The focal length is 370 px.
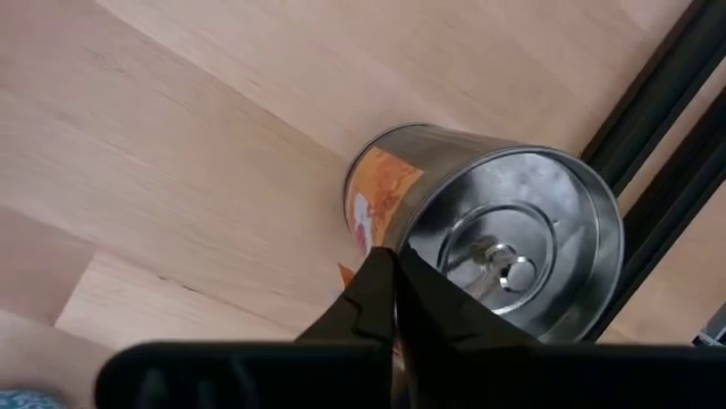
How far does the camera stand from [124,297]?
0.174 metres

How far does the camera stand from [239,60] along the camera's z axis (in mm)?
155

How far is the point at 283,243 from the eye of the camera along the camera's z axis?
179 mm

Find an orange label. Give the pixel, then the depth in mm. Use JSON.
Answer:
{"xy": [383, 186], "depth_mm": 136}

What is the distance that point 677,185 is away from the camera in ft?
0.651

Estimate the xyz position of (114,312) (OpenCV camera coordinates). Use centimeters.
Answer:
(-11.9, 5.2, 17.5)

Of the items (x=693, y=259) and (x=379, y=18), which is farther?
(x=693, y=259)

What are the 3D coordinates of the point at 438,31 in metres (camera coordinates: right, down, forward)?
(0.034, -0.077, 0.164)

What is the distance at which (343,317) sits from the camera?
0.065m

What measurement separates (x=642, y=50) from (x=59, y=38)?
267 millimetres

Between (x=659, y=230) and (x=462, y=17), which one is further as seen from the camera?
(x=659, y=230)

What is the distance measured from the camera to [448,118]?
0.177 metres

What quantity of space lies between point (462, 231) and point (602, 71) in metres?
0.137

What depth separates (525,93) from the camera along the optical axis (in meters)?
0.181

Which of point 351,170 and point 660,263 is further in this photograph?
point 660,263

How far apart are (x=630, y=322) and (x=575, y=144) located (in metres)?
0.121

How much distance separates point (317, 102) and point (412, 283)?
0.353 feet

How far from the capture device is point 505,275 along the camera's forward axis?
0.394 ft
